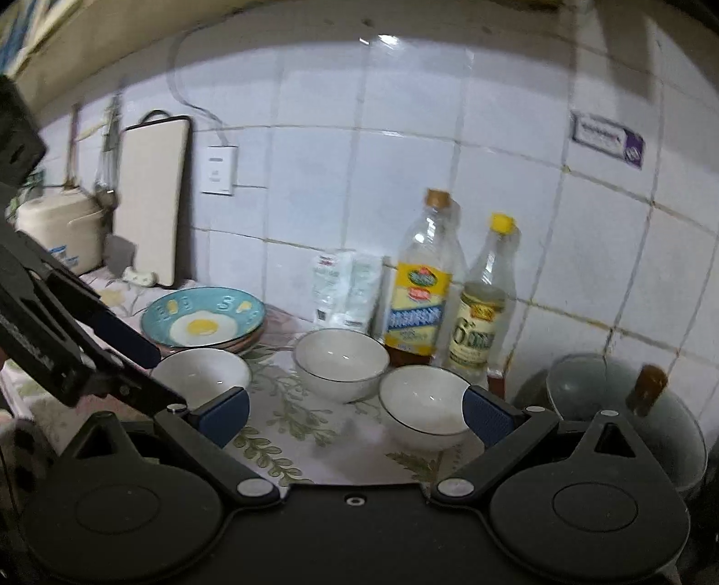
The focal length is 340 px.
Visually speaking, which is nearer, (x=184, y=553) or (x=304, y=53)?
(x=184, y=553)

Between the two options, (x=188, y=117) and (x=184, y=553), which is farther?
(x=188, y=117)

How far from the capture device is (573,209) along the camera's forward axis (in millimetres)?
395

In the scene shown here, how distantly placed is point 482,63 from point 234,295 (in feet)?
1.780

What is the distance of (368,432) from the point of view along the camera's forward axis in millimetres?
367

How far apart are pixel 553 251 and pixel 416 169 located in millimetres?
228

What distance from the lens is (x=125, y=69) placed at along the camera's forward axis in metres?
0.587

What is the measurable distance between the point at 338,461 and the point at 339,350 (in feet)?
0.547

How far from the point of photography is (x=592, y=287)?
41.4 centimetres

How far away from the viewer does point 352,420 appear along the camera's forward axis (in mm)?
382

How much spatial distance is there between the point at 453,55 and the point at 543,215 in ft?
0.855

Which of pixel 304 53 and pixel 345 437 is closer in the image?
pixel 345 437

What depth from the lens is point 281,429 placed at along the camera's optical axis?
1.157ft

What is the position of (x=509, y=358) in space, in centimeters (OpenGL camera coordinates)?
(23.7, -10.2, -49.3)

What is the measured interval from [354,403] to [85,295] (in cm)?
33.1

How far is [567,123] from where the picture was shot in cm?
35.9

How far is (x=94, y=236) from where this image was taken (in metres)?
0.674

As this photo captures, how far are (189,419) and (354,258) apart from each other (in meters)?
0.443

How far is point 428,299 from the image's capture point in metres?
0.451

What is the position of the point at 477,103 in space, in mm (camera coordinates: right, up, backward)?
(163, 263, -399)

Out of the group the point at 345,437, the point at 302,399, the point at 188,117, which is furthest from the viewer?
the point at 188,117

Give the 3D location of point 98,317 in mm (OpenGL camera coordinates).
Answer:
(-169, -13, -173)

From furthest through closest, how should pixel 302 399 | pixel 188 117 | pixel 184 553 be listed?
pixel 188 117 > pixel 302 399 > pixel 184 553
